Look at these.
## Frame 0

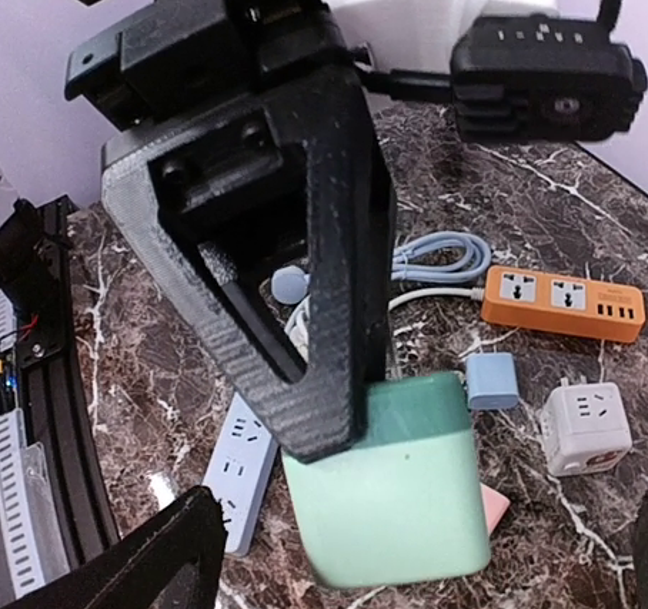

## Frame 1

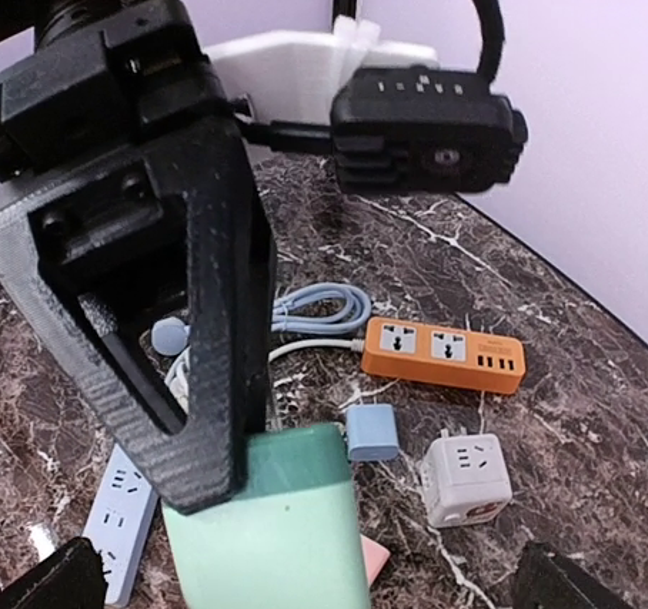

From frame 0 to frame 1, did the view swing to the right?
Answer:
yes
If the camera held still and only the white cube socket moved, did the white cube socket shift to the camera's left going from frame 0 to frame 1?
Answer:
yes
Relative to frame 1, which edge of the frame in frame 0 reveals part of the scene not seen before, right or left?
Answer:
left
